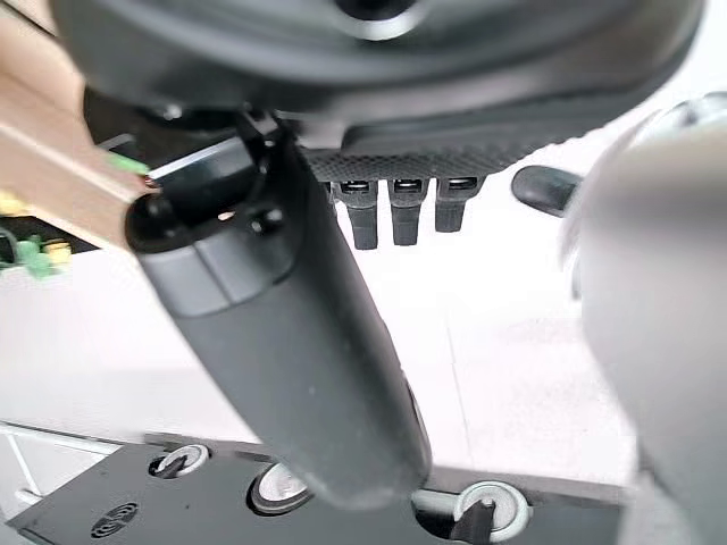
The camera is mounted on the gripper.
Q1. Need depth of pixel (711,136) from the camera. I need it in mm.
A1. 80 mm

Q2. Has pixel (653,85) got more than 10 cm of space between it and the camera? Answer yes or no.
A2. no

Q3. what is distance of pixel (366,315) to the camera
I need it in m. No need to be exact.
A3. 0.08 m

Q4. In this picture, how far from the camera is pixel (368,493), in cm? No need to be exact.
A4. 9 cm

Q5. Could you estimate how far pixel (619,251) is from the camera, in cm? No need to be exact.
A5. 10 cm

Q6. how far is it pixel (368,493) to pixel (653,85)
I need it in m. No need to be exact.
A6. 0.10 m

